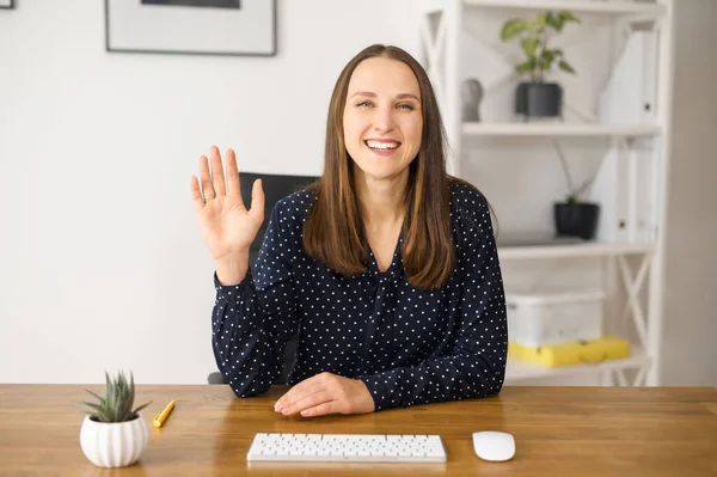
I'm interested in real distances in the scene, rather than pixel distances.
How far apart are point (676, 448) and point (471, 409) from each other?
346 millimetres

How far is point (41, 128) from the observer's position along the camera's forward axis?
2602mm

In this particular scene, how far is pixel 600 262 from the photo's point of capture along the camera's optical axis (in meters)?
3.21

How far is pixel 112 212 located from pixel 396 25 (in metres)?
1.07

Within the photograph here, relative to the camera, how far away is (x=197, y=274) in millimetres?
2740

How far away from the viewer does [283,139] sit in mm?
2762

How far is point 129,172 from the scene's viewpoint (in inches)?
105

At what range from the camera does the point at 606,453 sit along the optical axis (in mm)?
1237

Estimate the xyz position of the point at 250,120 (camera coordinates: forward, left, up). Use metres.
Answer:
(2.73, 0.34, 0.37)

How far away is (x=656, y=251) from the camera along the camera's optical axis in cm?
288

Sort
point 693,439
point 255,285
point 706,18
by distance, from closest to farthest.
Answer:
point 693,439 < point 255,285 < point 706,18

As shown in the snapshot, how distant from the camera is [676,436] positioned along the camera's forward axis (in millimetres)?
1318

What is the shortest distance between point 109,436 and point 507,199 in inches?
82.8

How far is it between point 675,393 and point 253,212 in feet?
2.66

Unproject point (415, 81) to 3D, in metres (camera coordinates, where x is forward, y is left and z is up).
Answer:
(1.71, -0.11, 0.31)

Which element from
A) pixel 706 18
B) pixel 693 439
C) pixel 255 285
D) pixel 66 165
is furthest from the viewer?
pixel 706 18

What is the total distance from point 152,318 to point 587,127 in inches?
58.4

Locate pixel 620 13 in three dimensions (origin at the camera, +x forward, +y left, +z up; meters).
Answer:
(3.02, -0.90, 0.77)

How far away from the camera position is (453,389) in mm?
1537

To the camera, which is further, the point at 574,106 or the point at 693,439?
the point at 574,106

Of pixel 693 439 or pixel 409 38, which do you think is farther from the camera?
pixel 409 38

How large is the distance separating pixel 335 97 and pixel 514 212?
1.44 meters

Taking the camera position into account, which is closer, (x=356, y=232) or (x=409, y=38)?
(x=356, y=232)
